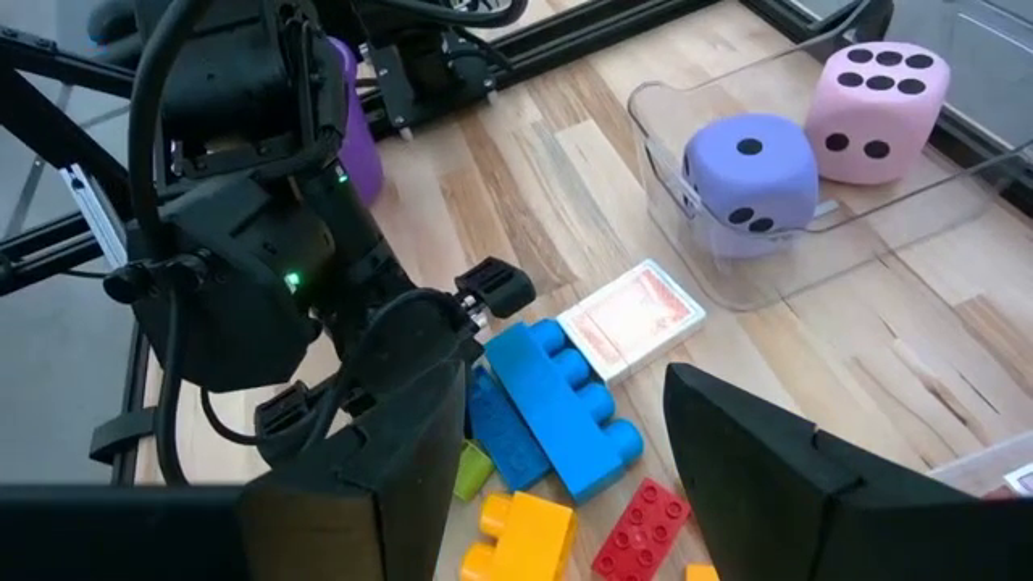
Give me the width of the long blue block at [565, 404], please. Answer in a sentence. The long blue block at [565, 404] is approximately 2.2 in in width.
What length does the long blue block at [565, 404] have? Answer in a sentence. Lengthwise, the long blue block at [565, 404] comes in at around 5.1 in.
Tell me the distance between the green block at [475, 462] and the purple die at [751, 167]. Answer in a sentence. As the crow flies, the green block at [475, 462] to the purple die at [751, 167] is 10.9 in.
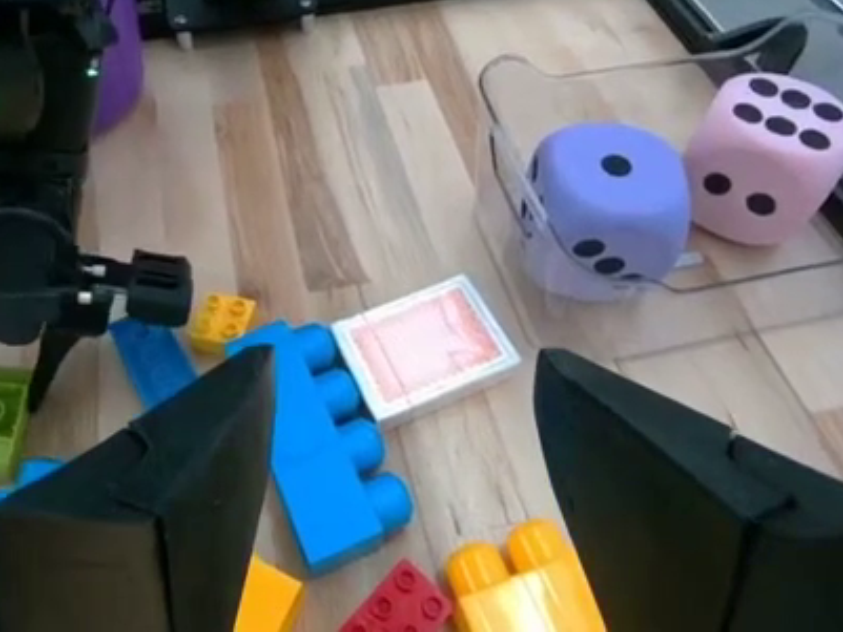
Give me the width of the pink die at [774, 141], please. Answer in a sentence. The pink die at [774, 141] is approximately 3.2 in in width.
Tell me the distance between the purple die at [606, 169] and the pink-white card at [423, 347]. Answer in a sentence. As the crow flies, the purple die at [606, 169] to the pink-white card at [423, 347] is 5.7 in.
